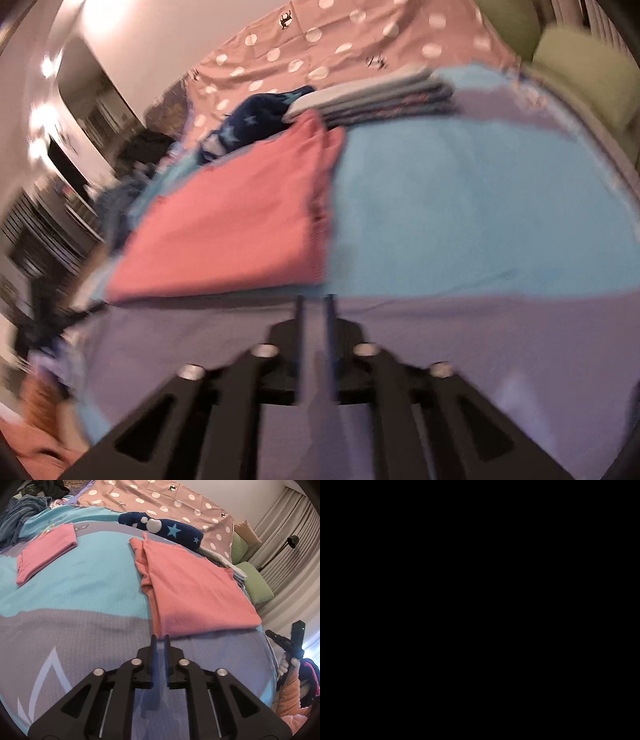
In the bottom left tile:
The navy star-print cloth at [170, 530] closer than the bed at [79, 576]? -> no
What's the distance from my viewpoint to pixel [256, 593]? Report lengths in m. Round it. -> around 0.89 m
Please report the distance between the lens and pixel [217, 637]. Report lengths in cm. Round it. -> around 19 cm
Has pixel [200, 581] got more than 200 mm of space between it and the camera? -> yes
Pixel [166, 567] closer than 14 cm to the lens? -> no
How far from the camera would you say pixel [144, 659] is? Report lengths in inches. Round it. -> around 3 in
